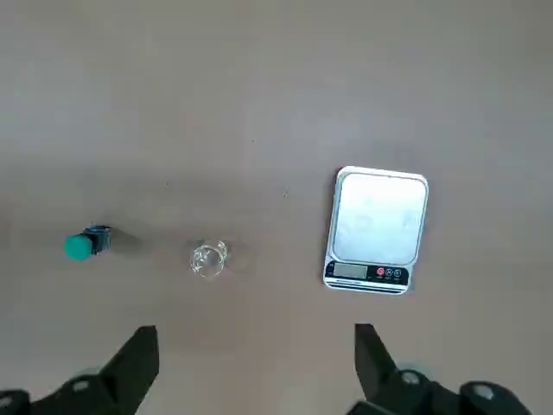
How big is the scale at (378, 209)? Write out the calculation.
Real size ≈ 20.0 cm
Edge pixels: (367, 290), (384, 170)
Apparent size = √((384 - 367)² + (290 - 170)²) = 121 px
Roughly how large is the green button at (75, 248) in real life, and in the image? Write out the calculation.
Real size ≈ 3.8 cm
Edge pixels: (65, 248), (92, 248)
Apparent size = 92 - 65 = 27 px
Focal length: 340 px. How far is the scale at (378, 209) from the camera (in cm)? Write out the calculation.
Distance from the camera = focal length × real size / apparent size = 340 × 20.0 / 121 = 56.2 cm
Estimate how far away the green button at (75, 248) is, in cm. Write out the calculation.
Distance from the camera = focal length × real size / apparent size = 340 × 3.8 / 27 = 47.9 cm
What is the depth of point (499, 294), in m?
0.582
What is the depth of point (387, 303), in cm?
58.1
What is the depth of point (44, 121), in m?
0.522
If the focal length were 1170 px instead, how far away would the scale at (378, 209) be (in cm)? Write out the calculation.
Distance from the camera = focal length × real size / apparent size = 1170 × 20.0 / 121 = 193.4 cm
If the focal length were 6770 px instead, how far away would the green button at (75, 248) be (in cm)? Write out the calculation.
Distance from the camera = focal length × real size / apparent size = 6770 × 3.8 / 27 = 952.8 cm
